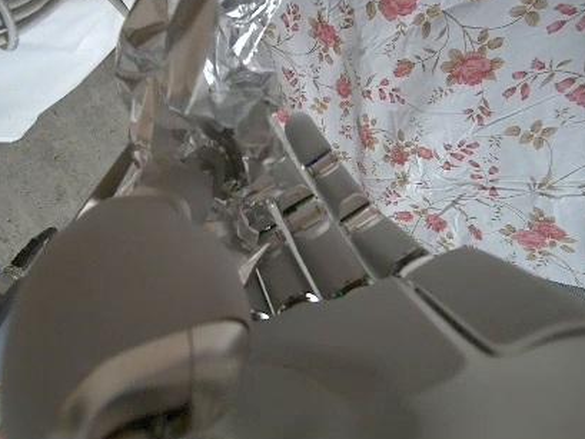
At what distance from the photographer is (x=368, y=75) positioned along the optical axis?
0.748 meters

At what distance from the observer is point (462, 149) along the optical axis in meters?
0.728

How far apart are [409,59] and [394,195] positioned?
0.354 meters

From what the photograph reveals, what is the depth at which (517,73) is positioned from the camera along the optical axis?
0.589 meters

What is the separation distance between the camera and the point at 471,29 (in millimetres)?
586

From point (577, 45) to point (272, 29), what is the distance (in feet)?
1.981

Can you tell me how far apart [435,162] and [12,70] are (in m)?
0.791

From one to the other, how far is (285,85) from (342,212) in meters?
0.889

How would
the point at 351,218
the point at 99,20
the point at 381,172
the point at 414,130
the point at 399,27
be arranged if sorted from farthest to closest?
the point at 381,172 → the point at 414,130 → the point at 399,27 → the point at 99,20 → the point at 351,218

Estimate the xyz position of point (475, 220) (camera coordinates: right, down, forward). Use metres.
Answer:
(0.435, 0.003, 0.833)

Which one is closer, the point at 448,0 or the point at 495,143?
the point at 448,0

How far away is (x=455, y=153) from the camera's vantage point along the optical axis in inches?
29.28

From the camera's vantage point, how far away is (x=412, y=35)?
0.644m

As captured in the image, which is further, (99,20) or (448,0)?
(448,0)

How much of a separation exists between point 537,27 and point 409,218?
50.5cm

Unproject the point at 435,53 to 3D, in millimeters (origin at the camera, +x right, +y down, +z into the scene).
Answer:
(264, -287, 640)

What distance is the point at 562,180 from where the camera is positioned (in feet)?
2.154

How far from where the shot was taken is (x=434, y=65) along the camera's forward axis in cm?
65.3

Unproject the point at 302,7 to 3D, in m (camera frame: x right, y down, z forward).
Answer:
(0.018, -0.449, 0.745)

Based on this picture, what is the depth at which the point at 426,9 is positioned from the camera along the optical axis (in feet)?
1.978

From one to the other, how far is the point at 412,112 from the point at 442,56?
12.3cm

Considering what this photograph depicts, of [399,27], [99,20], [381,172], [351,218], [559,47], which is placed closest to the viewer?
[351,218]

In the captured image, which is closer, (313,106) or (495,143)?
(495,143)
